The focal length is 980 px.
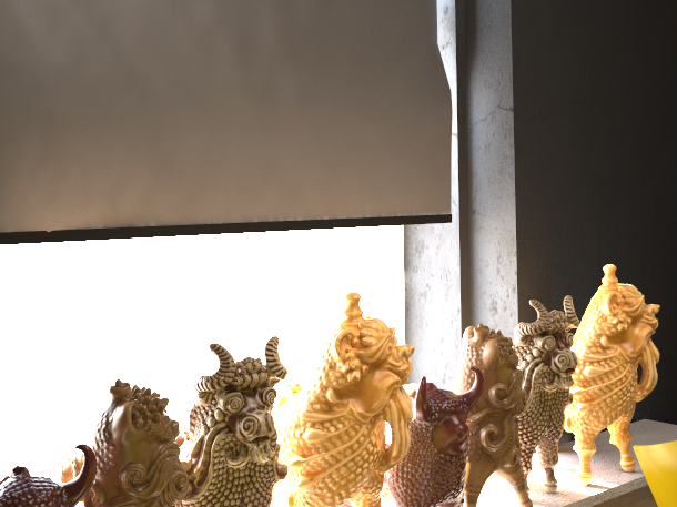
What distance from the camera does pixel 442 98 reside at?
340 centimetres

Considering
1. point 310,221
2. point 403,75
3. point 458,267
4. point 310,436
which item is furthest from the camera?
point 458,267

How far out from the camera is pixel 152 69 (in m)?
2.64

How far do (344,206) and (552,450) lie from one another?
3.14 ft

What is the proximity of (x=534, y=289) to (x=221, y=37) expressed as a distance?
55.7 inches

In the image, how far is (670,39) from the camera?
3990 mm

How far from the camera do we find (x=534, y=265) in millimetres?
3433

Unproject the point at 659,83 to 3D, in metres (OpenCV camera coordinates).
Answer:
(1.31, -0.69, 3.94)

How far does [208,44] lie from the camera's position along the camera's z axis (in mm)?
2767

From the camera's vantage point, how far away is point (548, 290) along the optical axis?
3.49 m

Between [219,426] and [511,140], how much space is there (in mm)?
1665

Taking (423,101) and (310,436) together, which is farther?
(423,101)

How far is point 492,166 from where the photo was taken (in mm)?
3422

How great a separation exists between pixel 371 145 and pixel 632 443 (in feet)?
4.56

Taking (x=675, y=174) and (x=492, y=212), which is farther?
(x=675, y=174)

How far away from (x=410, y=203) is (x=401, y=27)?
602 mm

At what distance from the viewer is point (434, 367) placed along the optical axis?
11.9 feet

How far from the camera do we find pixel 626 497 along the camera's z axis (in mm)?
3129

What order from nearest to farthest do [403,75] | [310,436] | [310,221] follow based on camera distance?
[310,436] → [310,221] → [403,75]

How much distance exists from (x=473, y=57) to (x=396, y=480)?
160 centimetres

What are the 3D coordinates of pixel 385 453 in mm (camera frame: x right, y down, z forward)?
(111, 460, 2365)

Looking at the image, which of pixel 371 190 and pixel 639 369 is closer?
pixel 371 190

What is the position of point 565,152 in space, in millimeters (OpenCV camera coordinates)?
(824, -365, 3533)
